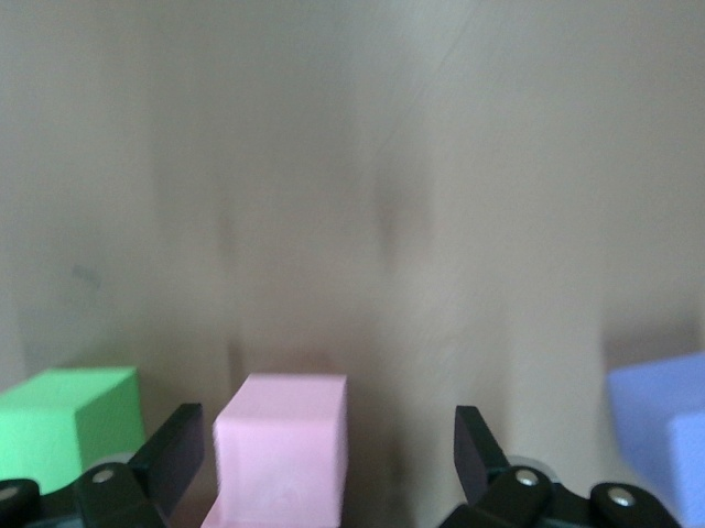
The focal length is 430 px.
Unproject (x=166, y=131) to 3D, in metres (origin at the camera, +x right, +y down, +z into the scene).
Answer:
(-0.114, -0.083, 0.255)

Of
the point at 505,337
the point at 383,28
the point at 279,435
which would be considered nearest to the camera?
the point at 279,435

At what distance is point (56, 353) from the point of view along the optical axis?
278mm

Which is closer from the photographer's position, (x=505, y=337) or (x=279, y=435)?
(x=279, y=435)

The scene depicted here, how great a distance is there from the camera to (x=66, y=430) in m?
0.224

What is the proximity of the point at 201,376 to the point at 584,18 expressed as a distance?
313mm

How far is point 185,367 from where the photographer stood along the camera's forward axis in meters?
0.276

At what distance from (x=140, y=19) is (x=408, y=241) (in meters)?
0.204

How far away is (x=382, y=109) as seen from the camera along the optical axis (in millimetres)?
248

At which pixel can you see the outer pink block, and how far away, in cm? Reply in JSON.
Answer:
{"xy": [281, 441], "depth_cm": 21.7}

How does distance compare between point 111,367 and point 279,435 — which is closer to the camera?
point 279,435

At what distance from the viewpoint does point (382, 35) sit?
243 mm

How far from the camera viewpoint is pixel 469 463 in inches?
5.11

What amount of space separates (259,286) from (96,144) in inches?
5.17

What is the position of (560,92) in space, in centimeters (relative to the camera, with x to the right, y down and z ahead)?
(11.7, -10.1, 24.3)

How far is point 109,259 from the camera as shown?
26.8cm

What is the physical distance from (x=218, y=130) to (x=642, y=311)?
27.9cm

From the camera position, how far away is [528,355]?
26.4 centimetres
